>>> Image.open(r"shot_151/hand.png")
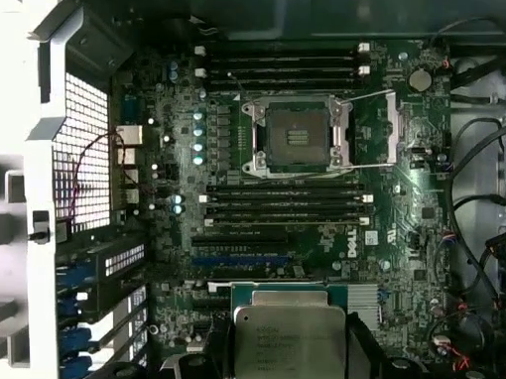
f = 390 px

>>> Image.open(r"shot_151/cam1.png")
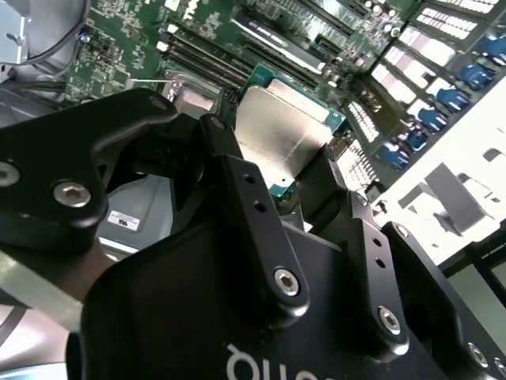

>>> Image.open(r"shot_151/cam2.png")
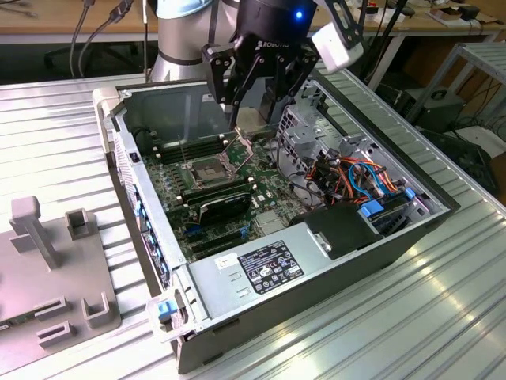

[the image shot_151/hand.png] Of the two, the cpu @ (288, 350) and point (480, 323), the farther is point (480, 323).
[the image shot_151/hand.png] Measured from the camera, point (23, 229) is 39.8 centimeters away.
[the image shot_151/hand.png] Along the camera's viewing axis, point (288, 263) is 35.0 centimeters out.
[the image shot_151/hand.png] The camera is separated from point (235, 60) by 36.8 centimeters.
